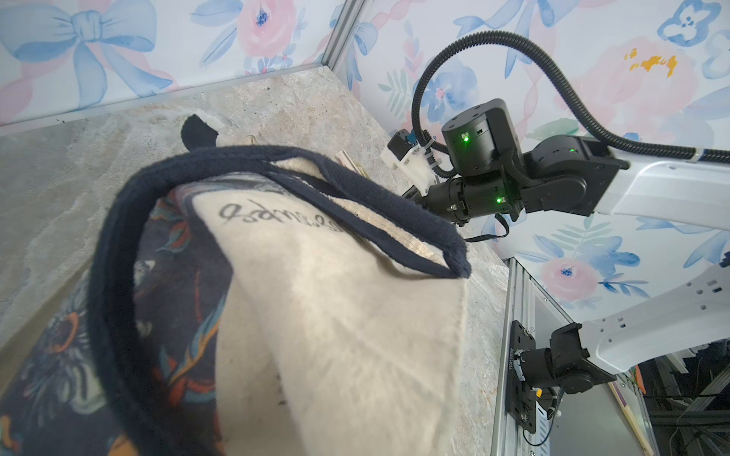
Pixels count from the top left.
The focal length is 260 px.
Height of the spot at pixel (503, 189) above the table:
22.5 cm.
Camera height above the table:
32.5 cm.
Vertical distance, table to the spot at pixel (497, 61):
24.8 cm.
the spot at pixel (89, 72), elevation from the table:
3.0 cm.
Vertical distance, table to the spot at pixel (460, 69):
19.1 cm.
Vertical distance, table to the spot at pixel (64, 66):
3.9 cm.
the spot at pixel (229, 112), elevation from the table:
0.0 cm.
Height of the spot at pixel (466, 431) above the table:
0.0 cm.
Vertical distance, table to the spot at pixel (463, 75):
18.8 cm.
